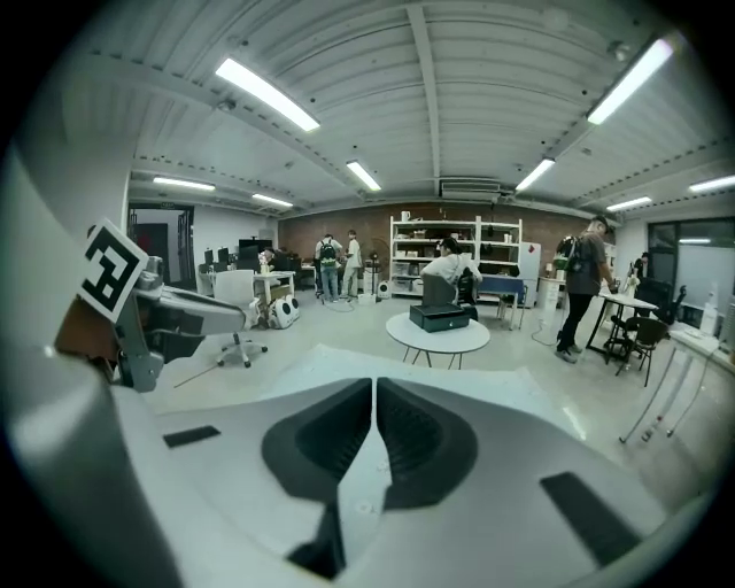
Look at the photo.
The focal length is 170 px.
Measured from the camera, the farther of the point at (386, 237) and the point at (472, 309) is the point at (386, 237).
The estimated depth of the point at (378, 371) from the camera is 1.6 feet.
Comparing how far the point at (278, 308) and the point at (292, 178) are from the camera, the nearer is the point at (278, 308).
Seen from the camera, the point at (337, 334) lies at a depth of 7.3 feet.
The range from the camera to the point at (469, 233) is 12.4 feet.
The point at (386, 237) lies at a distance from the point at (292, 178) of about 9.2 feet.
